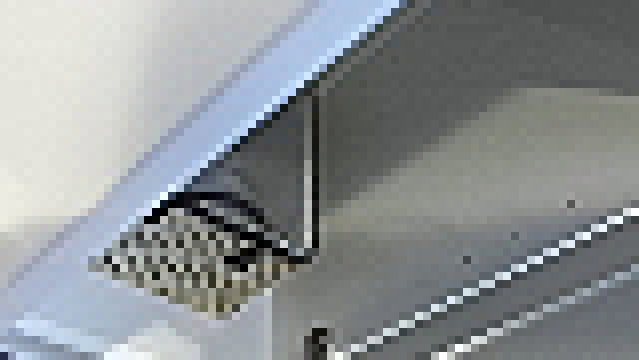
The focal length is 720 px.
- Which would the camera see as farther away: the spot at pixel 547,156 or the spot at pixel 299,196? Answer in a sentence.
- Ranking the spot at pixel 547,156 and the spot at pixel 299,196 by depth, the farther comes out as the spot at pixel 299,196.
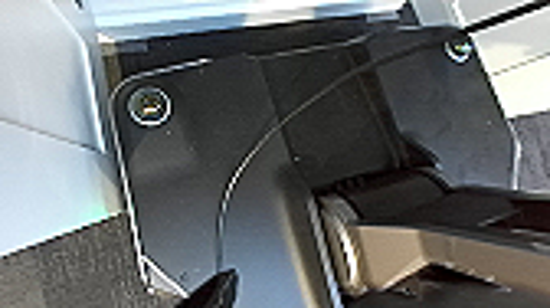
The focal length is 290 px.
- Which would the camera see as farther away: the spot at pixel 371,129 or the spot at pixel 201,253? Answer in a sentence.
- Ranking the spot at pixel 371,129 and the spot at pixel 201,253 by depth, the farther comes out as the spot at pixel 371,129.
